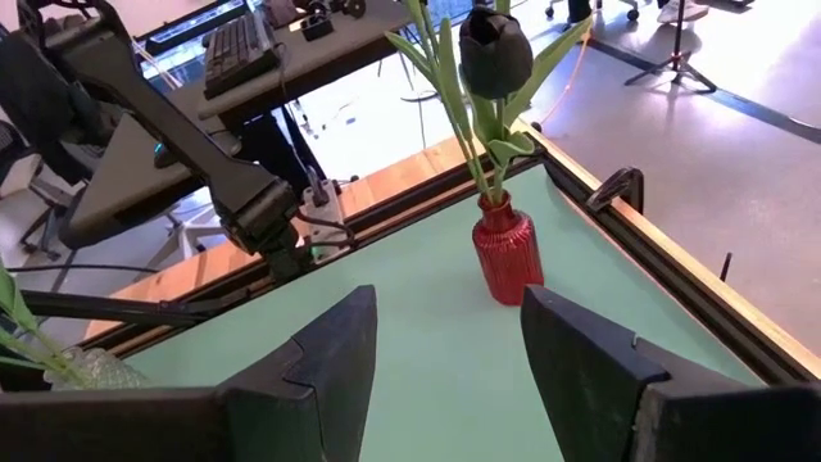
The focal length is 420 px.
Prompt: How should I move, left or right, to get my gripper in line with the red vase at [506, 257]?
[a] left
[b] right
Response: b

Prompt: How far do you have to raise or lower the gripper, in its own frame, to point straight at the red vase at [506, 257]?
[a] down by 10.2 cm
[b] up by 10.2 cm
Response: a

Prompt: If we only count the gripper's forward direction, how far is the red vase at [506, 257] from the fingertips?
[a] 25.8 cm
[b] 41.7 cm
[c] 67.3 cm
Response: a

